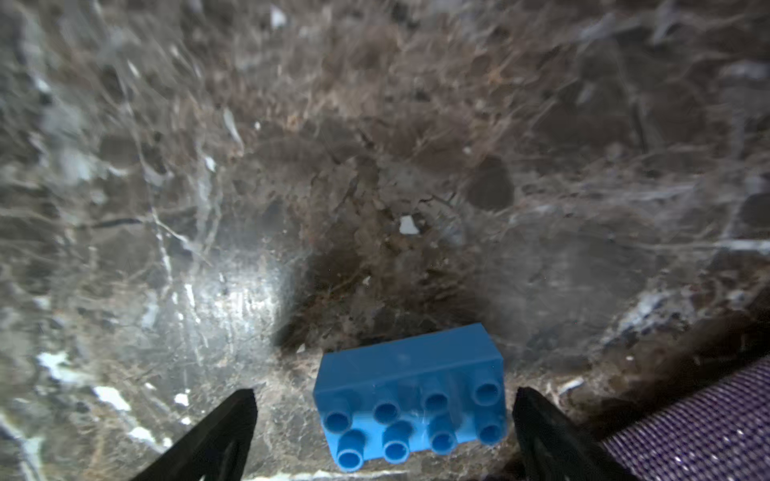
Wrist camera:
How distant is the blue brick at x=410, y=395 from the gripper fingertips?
Estimated at 0.011 m.
